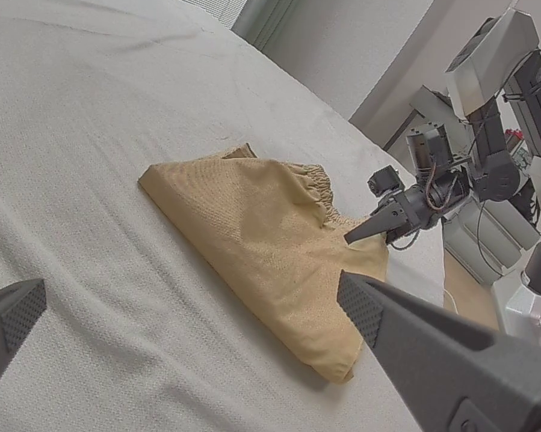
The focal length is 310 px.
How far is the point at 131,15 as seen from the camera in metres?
0.605

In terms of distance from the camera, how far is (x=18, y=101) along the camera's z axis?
9.13 inches

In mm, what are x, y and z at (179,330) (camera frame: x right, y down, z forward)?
(-63, 87, 227)

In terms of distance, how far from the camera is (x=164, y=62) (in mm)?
521

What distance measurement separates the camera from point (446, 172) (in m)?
0.419

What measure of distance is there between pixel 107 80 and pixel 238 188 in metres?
0.245

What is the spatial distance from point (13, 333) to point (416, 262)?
63.2cm

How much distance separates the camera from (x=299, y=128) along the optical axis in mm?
721

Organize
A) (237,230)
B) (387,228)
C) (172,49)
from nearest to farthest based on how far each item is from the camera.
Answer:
(237,230) < (387,228) < (172,49)

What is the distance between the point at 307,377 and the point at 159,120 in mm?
339

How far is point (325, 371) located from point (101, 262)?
0.199 meters

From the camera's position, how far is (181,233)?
288 mm

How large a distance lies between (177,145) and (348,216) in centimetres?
30.9

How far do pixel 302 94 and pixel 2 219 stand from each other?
1049 millimetres

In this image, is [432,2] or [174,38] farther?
[432,2]

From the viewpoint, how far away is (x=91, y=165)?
259 mm

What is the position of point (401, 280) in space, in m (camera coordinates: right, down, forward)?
(0.207, 0.106, 0.508)

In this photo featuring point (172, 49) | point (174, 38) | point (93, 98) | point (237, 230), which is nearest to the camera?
point (237, 230)

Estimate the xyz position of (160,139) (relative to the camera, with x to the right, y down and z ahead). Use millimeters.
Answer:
(-134, -92, 358)

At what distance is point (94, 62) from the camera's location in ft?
1.192

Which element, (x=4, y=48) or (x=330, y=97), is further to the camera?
(x=330, y=97)

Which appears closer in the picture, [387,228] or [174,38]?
[387,228]

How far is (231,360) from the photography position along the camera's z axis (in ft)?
0.785
